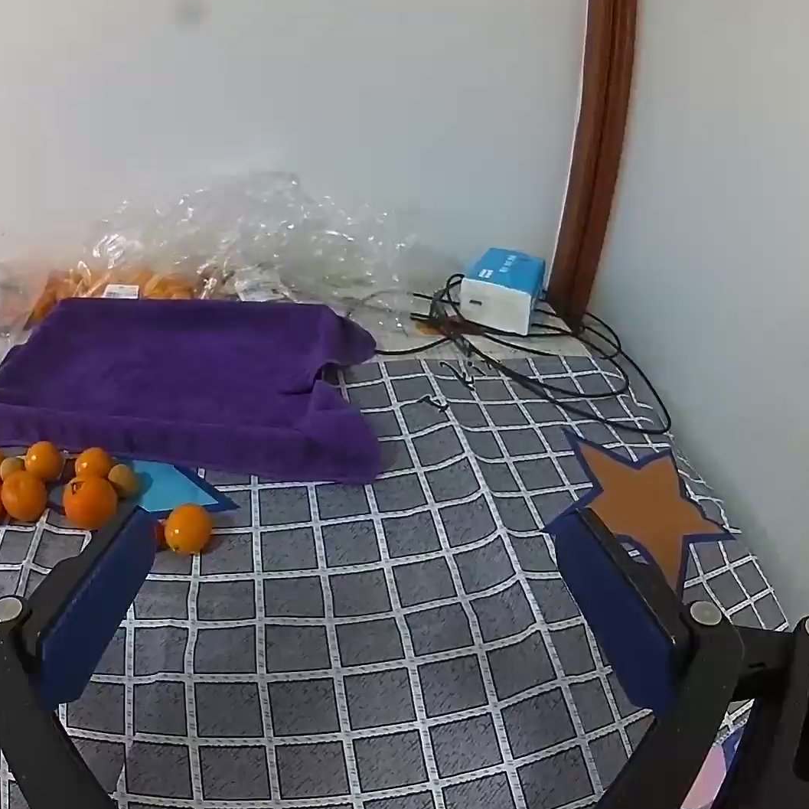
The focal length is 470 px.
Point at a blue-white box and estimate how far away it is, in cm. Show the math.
Pixel: (501, 286)
Opposite edges: (464, 277), (538, 300)
Size in the image = √((538 - 464)² + (300 - 277)²) = 77 px
Actual size ≈ 9.3 cm
Distance = focal length · actual size / size in the image = 470 · 9.3 / 77 = 56.8 cm
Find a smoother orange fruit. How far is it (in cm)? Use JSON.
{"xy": [25, 497], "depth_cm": 28.3}
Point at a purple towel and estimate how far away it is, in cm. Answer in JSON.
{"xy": [195, 383], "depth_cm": 43.8}
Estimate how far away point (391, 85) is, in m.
0.531
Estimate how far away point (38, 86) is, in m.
0.447
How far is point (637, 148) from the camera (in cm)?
50.0
